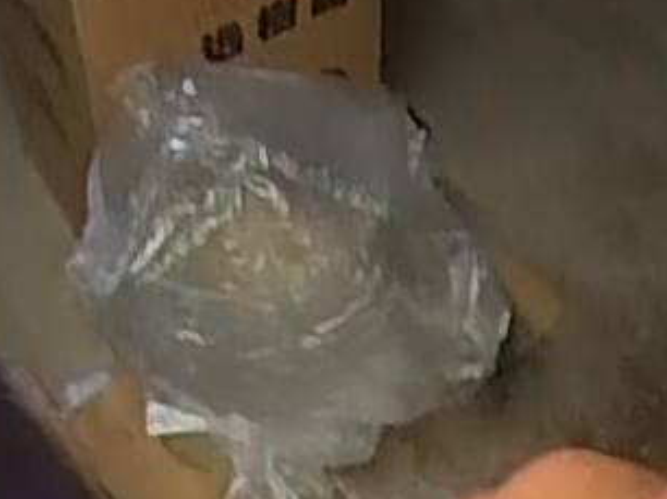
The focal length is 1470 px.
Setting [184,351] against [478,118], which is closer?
[184,351]

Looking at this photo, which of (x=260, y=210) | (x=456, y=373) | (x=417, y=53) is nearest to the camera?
(x=260, y=210)

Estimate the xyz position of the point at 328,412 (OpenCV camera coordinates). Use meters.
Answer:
(-0.004, 0.110, 0.989)

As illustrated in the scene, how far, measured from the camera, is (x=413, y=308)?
3.070 ft

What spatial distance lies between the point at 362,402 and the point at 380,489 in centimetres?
16.5

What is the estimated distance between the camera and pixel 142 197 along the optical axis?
2.950 feet

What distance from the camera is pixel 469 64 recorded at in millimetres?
1491

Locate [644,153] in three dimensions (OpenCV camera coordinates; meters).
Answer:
(0.285, -0.088, 1.363)

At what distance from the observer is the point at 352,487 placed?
1.127m

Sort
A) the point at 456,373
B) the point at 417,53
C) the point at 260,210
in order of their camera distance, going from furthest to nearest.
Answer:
the point at 417,53 > the point at 456,373 > the point at 260,210

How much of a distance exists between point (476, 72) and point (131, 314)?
0.684 m

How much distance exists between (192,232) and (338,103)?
0.195 metres

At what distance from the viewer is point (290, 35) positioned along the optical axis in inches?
44.03

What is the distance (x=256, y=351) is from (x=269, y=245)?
74mm

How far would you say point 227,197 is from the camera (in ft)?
2.895

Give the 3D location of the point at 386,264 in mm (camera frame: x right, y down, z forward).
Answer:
(33, 10, 919)

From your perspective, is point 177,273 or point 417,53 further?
point 417,53

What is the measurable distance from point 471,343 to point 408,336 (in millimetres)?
55

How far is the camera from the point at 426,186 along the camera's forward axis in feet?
3.528

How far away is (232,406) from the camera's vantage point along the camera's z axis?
975 mm

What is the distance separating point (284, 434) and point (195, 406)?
6.4 cm

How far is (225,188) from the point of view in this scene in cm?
88.3

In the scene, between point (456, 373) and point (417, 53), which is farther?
point (417, 53)
